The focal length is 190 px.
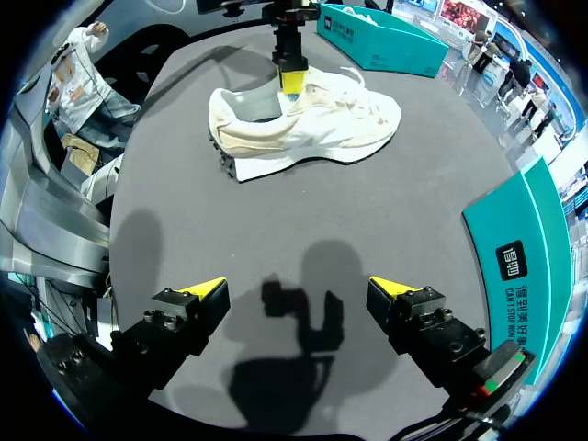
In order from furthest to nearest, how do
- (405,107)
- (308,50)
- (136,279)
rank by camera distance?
(308,50), (405,107), (136,279)

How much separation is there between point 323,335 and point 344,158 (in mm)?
232

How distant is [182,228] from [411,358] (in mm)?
363

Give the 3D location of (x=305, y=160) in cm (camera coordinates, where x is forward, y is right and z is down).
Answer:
(27.5, 1.1, -7.4)

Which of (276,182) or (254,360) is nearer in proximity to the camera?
(254,360)

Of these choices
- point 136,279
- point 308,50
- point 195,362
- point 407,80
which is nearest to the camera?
point 195,362

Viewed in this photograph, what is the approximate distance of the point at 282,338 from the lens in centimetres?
19.0

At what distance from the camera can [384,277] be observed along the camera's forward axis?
0.702ft

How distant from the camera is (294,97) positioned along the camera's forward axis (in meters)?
0.211

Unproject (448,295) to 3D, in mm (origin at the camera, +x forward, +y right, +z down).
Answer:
(197, 216, 120)

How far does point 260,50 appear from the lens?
0.437m

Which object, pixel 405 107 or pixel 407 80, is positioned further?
pixel 407 80

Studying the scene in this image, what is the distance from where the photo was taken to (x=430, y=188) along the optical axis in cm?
25.8

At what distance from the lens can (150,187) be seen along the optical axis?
263mm

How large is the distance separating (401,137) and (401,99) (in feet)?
0.453

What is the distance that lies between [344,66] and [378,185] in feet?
1.180

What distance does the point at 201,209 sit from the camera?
9.78 inches

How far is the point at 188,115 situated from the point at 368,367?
0.530m

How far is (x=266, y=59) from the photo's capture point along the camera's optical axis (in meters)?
0.408

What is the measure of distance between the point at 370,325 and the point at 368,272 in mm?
68

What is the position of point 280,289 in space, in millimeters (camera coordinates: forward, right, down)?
(212, -20, 90)

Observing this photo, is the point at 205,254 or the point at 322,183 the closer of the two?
the point at 205,254

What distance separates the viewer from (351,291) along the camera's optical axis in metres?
0.209
